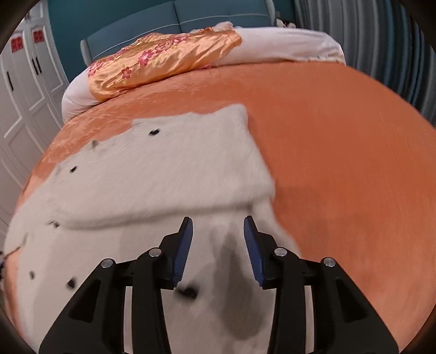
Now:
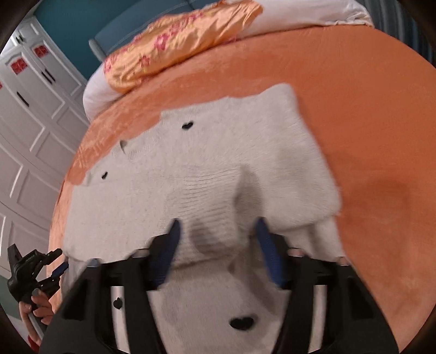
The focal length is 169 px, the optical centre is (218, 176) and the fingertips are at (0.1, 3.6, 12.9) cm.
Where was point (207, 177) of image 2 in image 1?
[164, 168]
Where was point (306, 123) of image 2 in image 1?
[252, 135]
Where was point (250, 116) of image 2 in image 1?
[206, 127]
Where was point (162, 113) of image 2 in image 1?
[134, 121]
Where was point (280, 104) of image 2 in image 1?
[232, 119]
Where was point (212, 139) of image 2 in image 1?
[172, 143]
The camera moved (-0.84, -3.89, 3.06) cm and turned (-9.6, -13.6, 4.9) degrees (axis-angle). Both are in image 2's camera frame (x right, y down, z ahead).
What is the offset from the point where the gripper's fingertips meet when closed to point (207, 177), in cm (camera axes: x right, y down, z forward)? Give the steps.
Match in image 1: (164, 168)
Lens distortion: small
Corrected for the turn = (164, 168) rotated by (9.6, 13.6, -4.9) degrees = (204, 143)
Disparity in y = 143 − 177 = -34 px
Pixels from centre = 143 − 176 = -33 px
Depth = (focal length × move down − pixels from centre × move ahead) ÷ disparity = (169 × (-3.89) − (-33) × 3.06) ÷ (-34) = (-657.41 − (-100.98)) ÷ (-34) = -556.43 ÷ (-34) = 16.4 cm
Right of the camera = (x − centre x) × depth ÷ focal length = (207 − 218) × 16.4 ÷ 169 = -1.1 cm
Down from the camera = (y − centre y) × depth ÷ focal length = (177 − 176) × 16.4 ÷ 169 = 0.1 cm
From the fingertips = (right, down, depth) − fingertips = (-1.1, 0.1, 16.4) − (0.1, 3.6, 12.9) = (-1.2, -3.5, 3.5) cm
Between the fingers? no
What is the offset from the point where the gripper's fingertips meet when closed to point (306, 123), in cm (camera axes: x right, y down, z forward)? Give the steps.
Match in image 1: (252, 135)
Lens distortion: too large to triangulate
Depth by eye ≈ 17.9 cm
Right of the camera ≈ 11.0 cm
Down from the camera ≈ -6.6 cm
From the fingertips = (right, down, depth) − fingertips = (11.0, -6.6, 17.9) − (0.1, 3.6, 12.9) = (10.9, -10.2, 5.0) cm
Between the fingers? no
